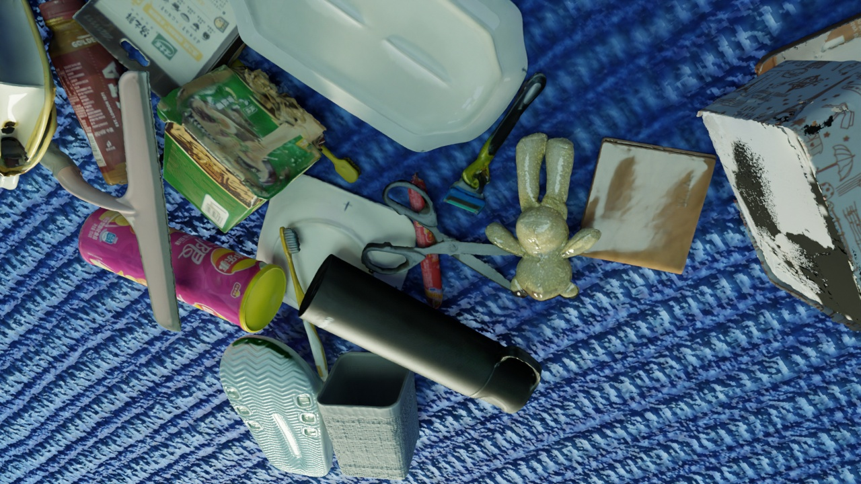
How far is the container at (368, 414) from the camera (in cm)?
68.9
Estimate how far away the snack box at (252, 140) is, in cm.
56.2
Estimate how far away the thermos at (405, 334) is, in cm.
60.9
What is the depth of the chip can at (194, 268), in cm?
64.1
